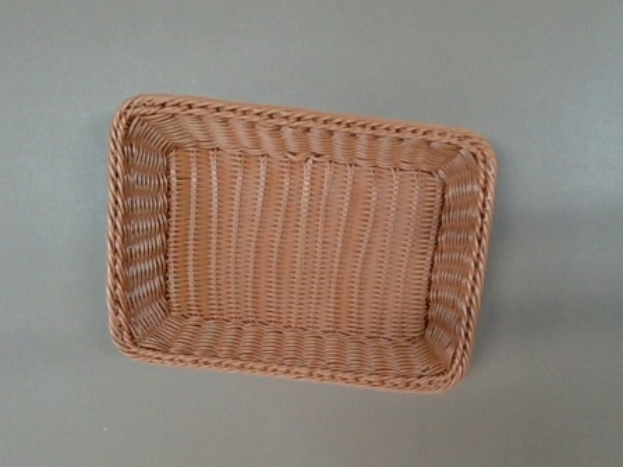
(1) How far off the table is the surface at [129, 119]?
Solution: It's 2.4 in up.
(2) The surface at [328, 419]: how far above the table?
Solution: Its height is 0.0 in.
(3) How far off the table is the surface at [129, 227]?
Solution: It's 2.0 in up.
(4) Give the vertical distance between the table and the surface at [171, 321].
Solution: It's 0.6 in up.
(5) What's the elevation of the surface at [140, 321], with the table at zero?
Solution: Its height is 1.6 in.
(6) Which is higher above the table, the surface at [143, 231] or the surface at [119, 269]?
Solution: It's the surface at [119, 269].
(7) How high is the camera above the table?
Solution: The camera is at 22.0 in.
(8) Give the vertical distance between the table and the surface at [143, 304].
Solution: Its height is 1.2 in.
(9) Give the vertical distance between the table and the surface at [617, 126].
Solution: Its height is 0.0 in.
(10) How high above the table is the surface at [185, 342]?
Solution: Its height is 1.5 in.
